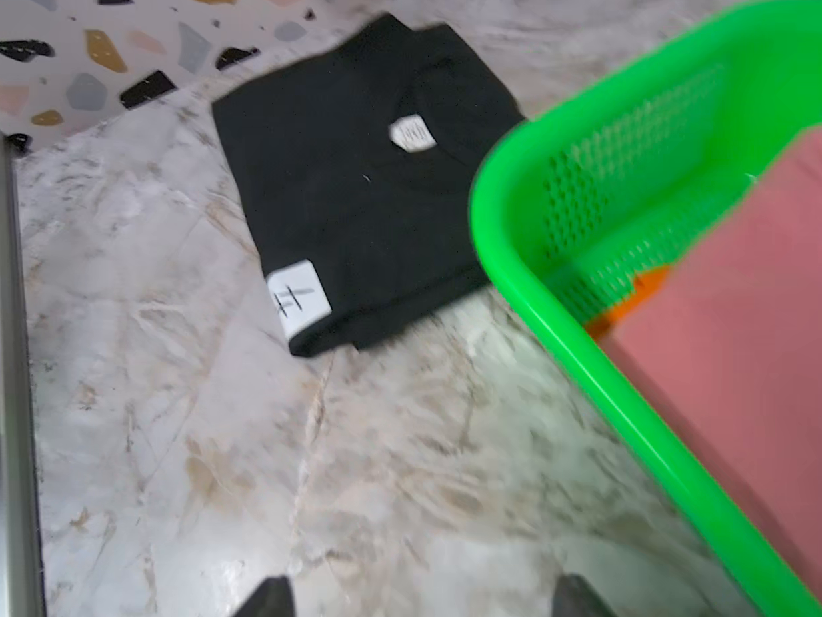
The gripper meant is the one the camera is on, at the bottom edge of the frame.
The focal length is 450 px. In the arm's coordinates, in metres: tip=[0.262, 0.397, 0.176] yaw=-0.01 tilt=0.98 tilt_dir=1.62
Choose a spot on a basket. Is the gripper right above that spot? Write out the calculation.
Basket: pixel (601, 189)
Where the gripper would land: (456, 609)
Error right in the image ~ 0.098 m
Error up in the image ~ 0.213 m
Image right, in the arm's axes = (cos(yaw), sin(yaw)) = (cos(-0.01), sin(-0.01)) = (1.000, -0.010)
Image up, in the arm's axes = (-sin(yaw), cos(yaw)) = (0.010, 1.000)
Move = error right * image right + error up * image up = 0.098 * (1.000, -0.010) + 0.213 * (0.010, 1.000) = (0.100, 0.212) m
New position = tip + move = (0.262, 0.397) + (0.100, 0.212) = (0.362, 0.609) m
Distance to move = sqrt(0.100**2 + 0.212**2) = 0.234 m
Lined up (within 0.02 m)? 0.234 >= 0.02, so no
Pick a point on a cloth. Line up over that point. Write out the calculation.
Cloth: pixel (356, 205)
Where the gripper would land: (456, 609)
Error right in the image ~ -0.067 m
Error up in the image ~ 0.248 m
Image right, in the arm's axes = (cos(yaw), sin(yaw)) = (cos(-0.01), sin(-0.01)) = (1.000, -0.010)
Image up, in the arm's axes = (-sin(yaw), cos(yaw)) = (0.010, 1.000)
Move = error right * image right + error up * image up = -0.067 * (1.000, -0.010) + 0.248 * (0.010, 1.000) = (-0.065, 0.249) m
New position = tip + move = (0.262, 0.397) + (-0.065, 0.249) = (0.197, 0.646) m
Distance to move = sqrt((-0.065)**2 + 0.249**2) = 0.257 m
Lined up already (within 0.02 m)? 0.257 >= 0.02, so no
